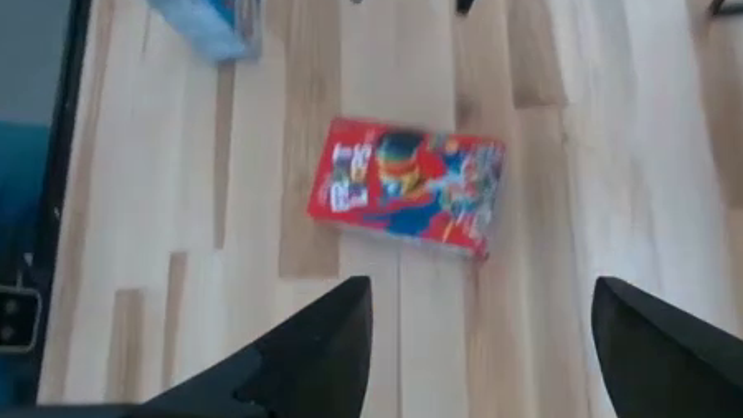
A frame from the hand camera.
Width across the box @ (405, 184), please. Somewhere near 7.0 centimeters.
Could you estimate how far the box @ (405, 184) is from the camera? Close to 34.6 centimeters.
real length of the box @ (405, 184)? Best guess, 11.9 centimeters.
